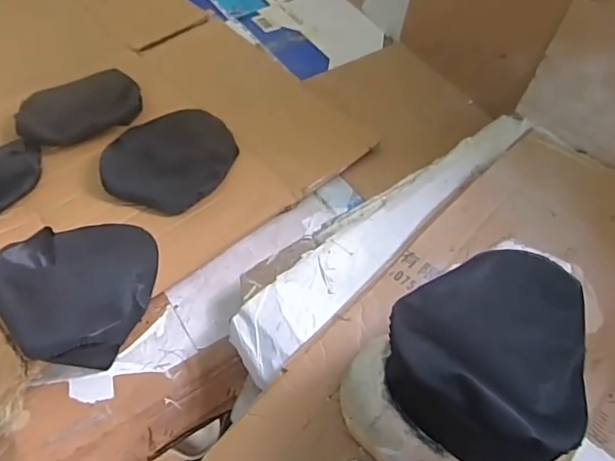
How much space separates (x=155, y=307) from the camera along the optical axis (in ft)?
2.961

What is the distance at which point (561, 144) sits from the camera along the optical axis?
1.005m

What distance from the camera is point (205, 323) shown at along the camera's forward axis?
0.887 m

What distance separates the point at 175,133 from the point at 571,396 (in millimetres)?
873

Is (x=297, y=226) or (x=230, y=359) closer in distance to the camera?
(x=230, y=359)

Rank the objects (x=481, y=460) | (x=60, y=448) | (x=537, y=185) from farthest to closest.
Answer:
(x=537, y=185) → (x=60, y=448) → (x=481, y=460)

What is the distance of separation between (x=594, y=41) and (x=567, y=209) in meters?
0.310

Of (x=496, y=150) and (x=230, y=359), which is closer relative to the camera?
(x=230, y=359)

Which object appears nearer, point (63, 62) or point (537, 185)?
point (537, 185)

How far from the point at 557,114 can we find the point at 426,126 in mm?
257

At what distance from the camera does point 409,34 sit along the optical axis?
1.306 m

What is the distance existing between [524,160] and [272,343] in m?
0.577

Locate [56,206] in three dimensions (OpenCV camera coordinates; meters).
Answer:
(-0.476, -0.044, 0.997)

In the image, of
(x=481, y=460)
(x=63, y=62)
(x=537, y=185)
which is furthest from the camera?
(x=63, y=62)

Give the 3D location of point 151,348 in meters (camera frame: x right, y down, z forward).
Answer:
(-0.258, 0.197, 0.855)

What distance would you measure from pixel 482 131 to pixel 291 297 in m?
0.550

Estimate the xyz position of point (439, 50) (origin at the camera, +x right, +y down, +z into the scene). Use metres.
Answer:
(0.313, -0.422, 1.230)

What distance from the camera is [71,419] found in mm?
793

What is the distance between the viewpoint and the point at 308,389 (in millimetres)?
711

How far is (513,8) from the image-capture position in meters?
1.012

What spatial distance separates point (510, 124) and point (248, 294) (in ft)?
2.095

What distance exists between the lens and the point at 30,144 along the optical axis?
1.060 meters

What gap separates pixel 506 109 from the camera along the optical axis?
113.5 centimetres
